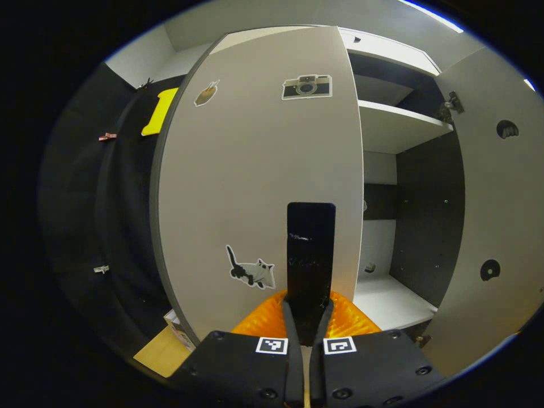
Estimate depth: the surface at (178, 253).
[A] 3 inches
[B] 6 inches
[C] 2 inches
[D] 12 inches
B
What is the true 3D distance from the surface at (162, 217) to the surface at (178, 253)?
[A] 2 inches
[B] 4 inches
A
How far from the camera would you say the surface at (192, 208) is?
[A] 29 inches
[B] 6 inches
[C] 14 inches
B
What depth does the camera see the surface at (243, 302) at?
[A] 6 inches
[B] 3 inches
A
